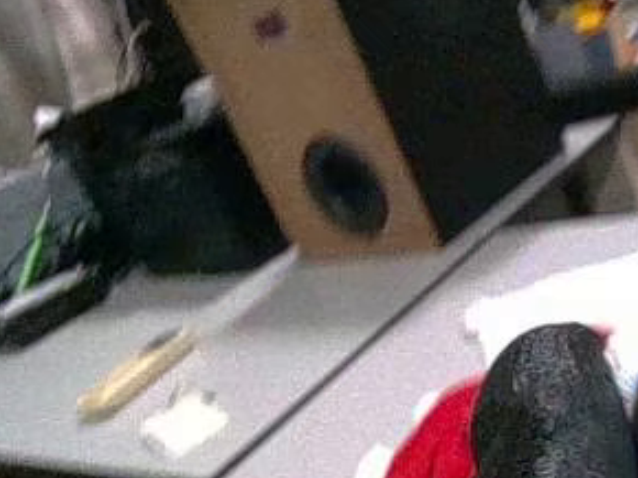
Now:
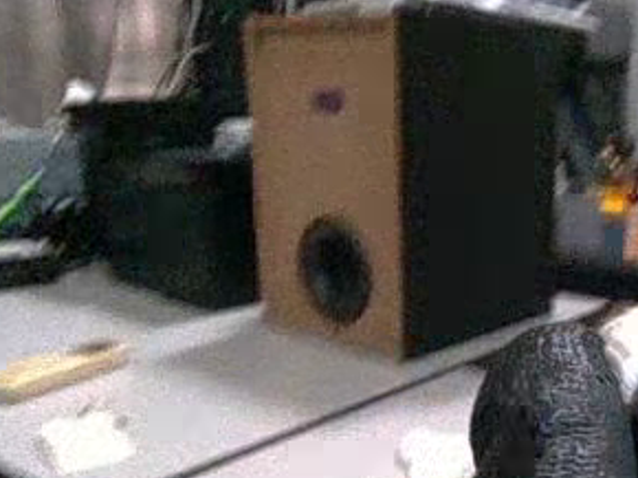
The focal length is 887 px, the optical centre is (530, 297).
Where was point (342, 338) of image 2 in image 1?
[376, 246]
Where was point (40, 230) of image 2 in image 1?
[70, 258]
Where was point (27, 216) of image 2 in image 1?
[53, 251]
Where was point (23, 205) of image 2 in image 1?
[45, 243]
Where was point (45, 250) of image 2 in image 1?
[82, 274]
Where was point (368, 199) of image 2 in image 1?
[346, 108]
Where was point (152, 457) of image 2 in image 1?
[246, 416]
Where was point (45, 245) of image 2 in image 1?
[81, 270]
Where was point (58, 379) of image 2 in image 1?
[140, 382]
